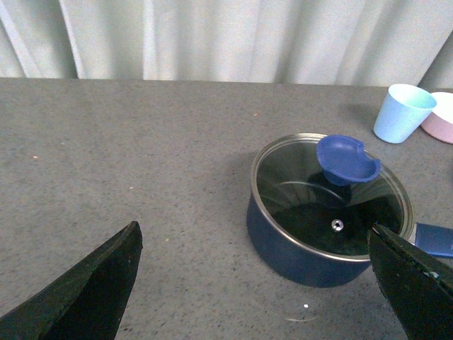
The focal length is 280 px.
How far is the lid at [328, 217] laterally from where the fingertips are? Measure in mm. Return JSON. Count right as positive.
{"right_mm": 127}
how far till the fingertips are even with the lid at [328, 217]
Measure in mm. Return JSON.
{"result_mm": 217}
